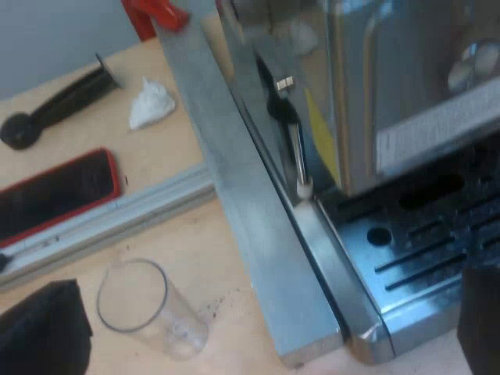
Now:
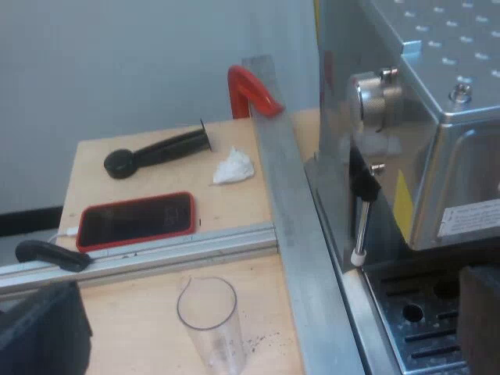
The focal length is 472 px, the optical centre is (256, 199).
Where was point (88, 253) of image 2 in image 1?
[3, 250]
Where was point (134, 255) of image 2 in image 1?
[56, 239]
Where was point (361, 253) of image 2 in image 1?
[306, 183]
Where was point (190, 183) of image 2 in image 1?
[105, 134]
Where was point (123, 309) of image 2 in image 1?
hidden
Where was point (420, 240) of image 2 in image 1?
[355, 180]
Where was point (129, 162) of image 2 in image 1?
[27, 127]
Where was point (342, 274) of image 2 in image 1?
[293, 208]
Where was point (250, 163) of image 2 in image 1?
[167, 94]
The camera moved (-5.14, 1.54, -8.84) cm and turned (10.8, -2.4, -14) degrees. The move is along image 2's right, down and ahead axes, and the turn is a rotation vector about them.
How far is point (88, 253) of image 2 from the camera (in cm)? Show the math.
Match in image 1: (3, 250)
Lens distortion: small
With the camera's turn undone = (3, 250) rotated by (-10.8, 2.4, 14) degrees = (6, 278)
Disparity in x = 6 - 88 = -82 px
Pixels from centre = 6 - 256 = -250 px
Depth = (focal length * move right - pixels from centre * move ahead) / disparity = (472 * (-5.14) - (-250) * (-8.84)) / (-82) = (-2426.08 - 2210) / (-82) = -4636.08 / (-82) = 56.5 cm
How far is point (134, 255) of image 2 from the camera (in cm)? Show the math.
Match in image 1: (56, 239)
Lens distortion: small
With the camera's turn undone = (56, 239) rotated by (-10.8, 2.4, 14) degrees = (60, 280)
Disparity in x = 60 - 134 = -74 px
Pixels from centre = 60 - 256 = -196 px
Depth = (focal length * move right - pixels from centre * move ahead) / disparity = (472 * (-5.14) - (-196) * (-8.84)) / (-74) = (-2426.08 - 1732.64) / (-74) = -4158.72 / (-74) = 56.2 cm
